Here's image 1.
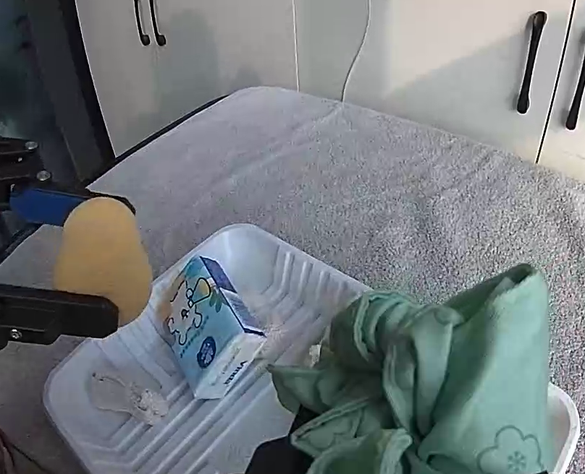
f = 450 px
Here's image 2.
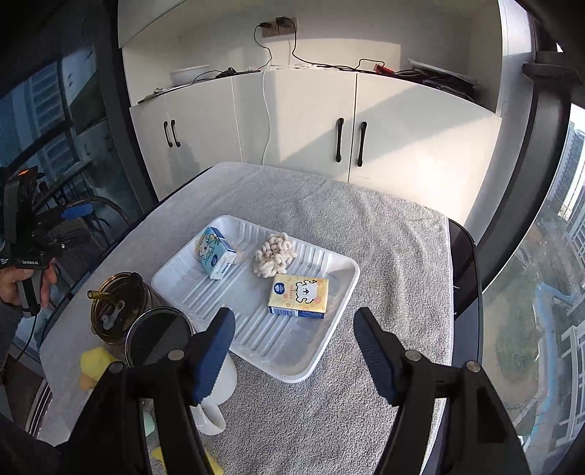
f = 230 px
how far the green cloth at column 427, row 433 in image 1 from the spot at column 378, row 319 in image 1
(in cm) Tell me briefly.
That's roughly 2.8 centimeters.
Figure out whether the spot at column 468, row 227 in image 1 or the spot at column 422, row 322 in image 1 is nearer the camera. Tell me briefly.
Should be the spot at column 422, row 322 in image 1.
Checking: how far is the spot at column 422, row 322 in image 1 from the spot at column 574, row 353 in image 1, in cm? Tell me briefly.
They're about 23.4 centimeters apart.
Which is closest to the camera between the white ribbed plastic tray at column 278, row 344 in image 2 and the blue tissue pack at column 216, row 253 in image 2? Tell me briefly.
The white ribbed plastic tray.
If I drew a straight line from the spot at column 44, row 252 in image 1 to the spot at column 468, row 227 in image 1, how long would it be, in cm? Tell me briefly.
About 39.9 centimeters.
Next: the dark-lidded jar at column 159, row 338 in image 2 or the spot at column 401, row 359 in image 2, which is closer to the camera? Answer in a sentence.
That would be the spot at column 401, row 359 in image 2.
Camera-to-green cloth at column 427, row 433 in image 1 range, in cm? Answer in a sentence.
The camera is 7.3 centimeters from the green cloth at column 427, row 433 in image 1.
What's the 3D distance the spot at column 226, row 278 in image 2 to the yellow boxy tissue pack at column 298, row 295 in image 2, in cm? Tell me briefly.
roughly 12.5 centimeters
